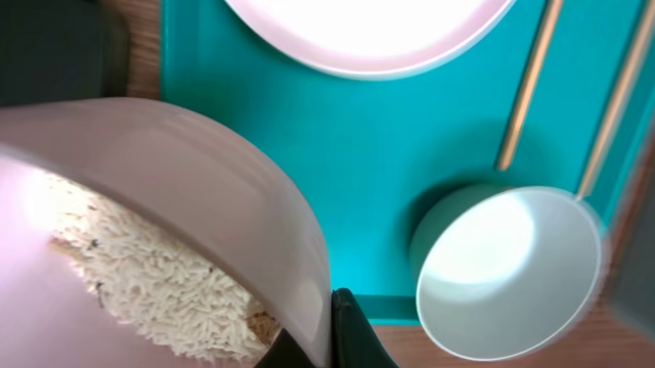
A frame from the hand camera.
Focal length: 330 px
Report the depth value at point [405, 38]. Roughly 18.9 centimetres from the viewpoint.
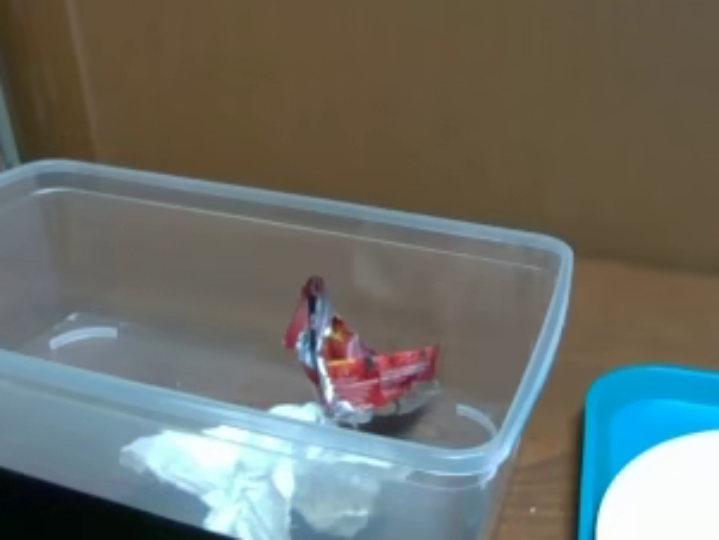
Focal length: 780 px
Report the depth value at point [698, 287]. Roughly 55.5 centimetres from the viewpoint.
